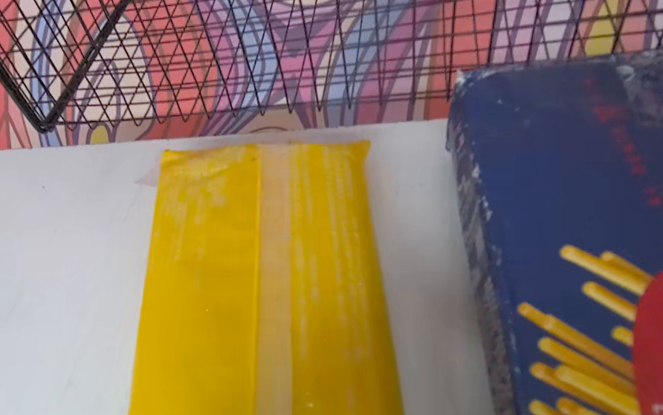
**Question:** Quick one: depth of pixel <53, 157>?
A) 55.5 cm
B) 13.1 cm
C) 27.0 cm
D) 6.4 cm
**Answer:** C

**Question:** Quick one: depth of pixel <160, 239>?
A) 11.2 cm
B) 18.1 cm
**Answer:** B

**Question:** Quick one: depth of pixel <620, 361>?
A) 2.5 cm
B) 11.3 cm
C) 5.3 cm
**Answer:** B

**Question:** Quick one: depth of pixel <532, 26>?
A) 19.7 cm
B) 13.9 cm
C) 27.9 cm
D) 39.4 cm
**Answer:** D

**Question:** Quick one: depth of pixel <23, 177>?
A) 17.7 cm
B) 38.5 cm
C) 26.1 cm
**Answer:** C

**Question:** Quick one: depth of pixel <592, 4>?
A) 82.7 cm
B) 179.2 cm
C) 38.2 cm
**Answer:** C

